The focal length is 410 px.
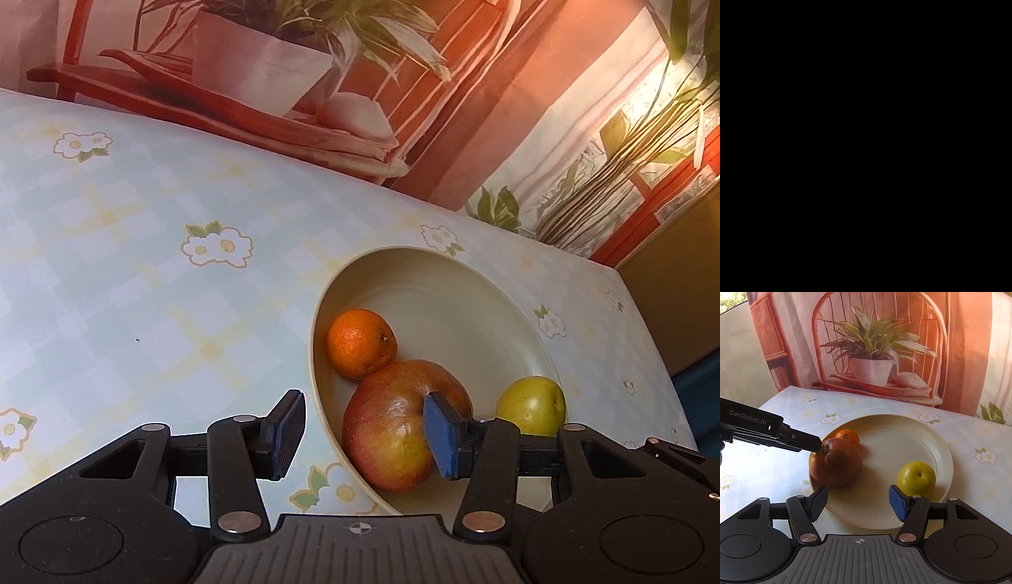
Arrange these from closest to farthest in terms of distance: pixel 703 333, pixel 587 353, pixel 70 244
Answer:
pixel 70 244, pixel 587 353, pixel 703 333

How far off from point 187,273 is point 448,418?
17.1cm

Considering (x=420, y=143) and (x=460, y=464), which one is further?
(x=420, y=143)

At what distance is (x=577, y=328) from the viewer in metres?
0.394

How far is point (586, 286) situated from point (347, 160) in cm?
33.1

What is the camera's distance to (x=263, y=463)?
94 millimetres

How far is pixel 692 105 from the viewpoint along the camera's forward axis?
1.300ft

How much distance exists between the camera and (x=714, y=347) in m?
0.639

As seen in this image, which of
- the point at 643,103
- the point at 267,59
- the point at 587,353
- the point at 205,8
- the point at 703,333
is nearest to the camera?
the point at 205,8

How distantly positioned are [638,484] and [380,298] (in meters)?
0.214

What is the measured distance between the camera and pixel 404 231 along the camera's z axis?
0.345 m

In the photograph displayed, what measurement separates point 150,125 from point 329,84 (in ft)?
0.594

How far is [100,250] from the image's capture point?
203 mm

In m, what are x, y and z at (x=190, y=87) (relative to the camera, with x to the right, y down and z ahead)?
(-0.172, -0.210, 0.360)

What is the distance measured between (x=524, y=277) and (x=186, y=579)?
0.405 m

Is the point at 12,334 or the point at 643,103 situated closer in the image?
the point at 12,334

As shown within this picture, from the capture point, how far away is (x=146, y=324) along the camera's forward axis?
0.194 metres

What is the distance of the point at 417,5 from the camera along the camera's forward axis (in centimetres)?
31.5

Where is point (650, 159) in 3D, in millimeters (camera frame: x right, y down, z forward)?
(430, -200, 483)

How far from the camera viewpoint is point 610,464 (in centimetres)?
7.5

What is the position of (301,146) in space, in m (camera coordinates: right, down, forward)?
(-0.063, -0.158, 0.430)

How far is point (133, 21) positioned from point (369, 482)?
0.427 metres
